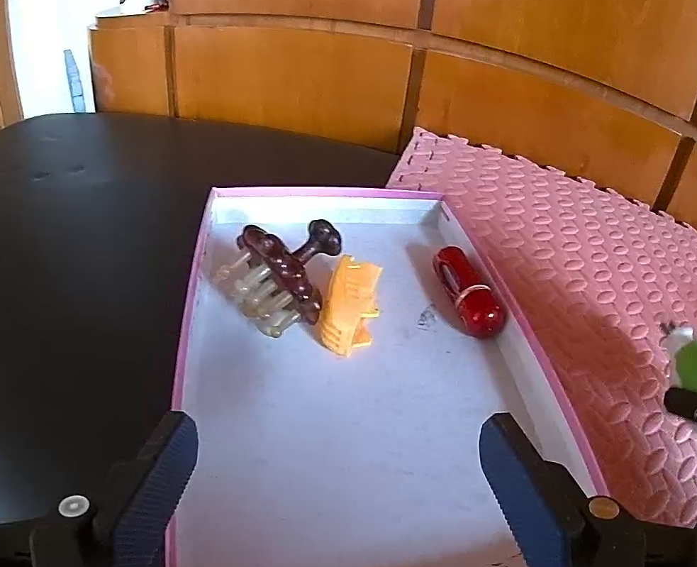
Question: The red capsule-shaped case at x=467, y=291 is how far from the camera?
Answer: 10.5 in

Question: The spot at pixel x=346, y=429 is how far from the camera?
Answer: 8.2 in

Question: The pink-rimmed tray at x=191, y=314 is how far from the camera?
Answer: 8.7 in

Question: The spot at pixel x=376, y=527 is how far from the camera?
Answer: 6.7 in

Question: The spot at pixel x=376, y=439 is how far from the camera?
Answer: 8.1 in

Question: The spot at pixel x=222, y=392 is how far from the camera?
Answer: 8.4 in

